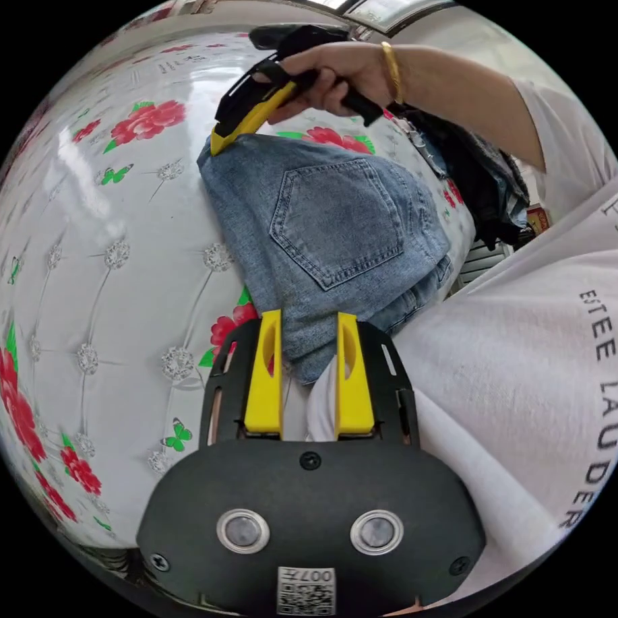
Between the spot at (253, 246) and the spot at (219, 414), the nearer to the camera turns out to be the spot at (219, 414).
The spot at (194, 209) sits 15.9 centimeters from the camera.
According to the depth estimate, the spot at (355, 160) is 16.8 centimeters from the camera.
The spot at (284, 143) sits 15.2 centimeters from the camera.
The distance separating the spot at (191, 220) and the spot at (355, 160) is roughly 18.5 centimeters.
